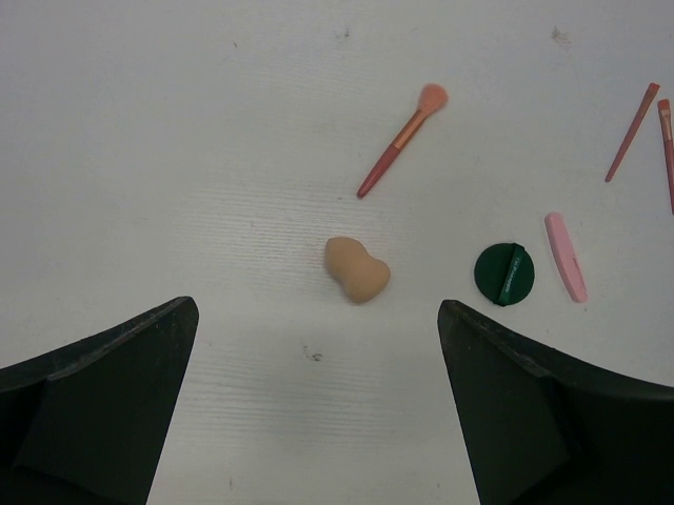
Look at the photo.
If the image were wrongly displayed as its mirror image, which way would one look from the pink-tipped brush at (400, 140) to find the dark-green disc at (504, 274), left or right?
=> Left.
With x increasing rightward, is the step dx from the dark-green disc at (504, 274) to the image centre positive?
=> No.
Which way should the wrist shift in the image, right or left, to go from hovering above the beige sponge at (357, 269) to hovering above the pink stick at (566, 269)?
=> Right.
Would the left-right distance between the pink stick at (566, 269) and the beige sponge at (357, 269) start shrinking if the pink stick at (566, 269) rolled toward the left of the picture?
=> Yes.
